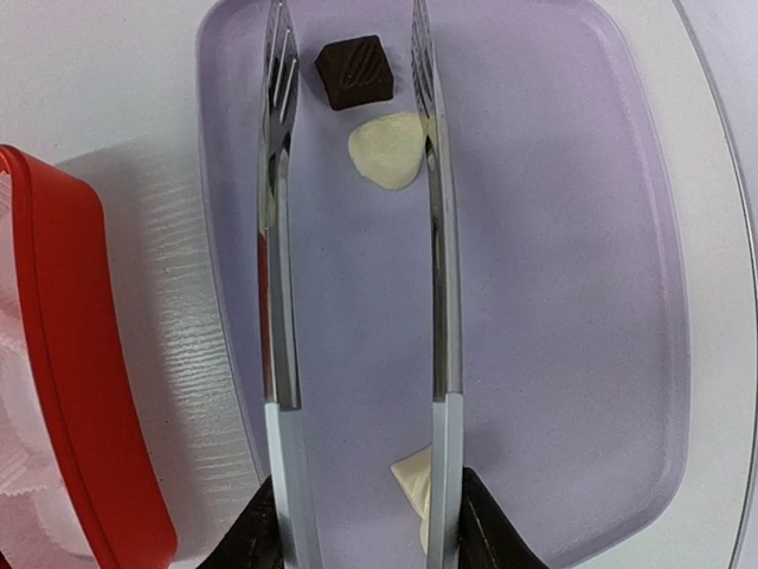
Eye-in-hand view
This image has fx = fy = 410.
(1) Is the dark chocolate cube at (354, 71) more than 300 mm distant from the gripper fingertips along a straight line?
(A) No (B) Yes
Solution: A
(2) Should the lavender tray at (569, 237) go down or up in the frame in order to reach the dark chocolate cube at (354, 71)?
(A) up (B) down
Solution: A
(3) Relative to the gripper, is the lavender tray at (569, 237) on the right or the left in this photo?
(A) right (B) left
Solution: A
